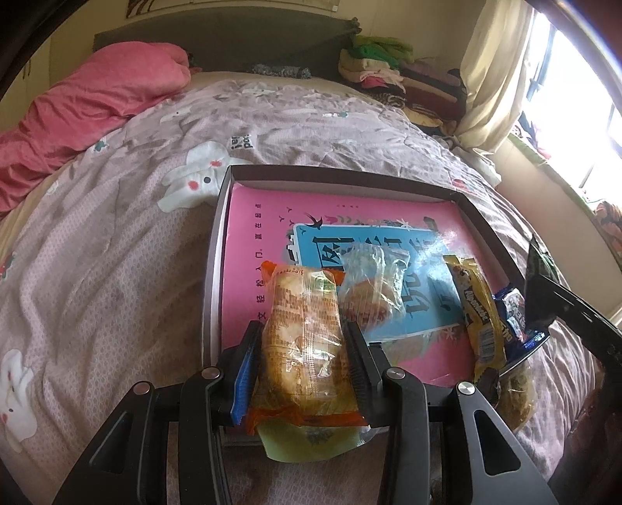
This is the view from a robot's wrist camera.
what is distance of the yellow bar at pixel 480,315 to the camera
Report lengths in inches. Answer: 6.0
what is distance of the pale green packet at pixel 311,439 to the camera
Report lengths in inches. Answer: 3.4
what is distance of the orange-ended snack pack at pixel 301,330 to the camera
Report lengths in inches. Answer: 4.0
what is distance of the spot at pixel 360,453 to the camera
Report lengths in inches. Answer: 4.2
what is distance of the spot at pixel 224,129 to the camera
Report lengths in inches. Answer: 13.1
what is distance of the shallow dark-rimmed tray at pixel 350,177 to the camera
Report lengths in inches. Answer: 9.7
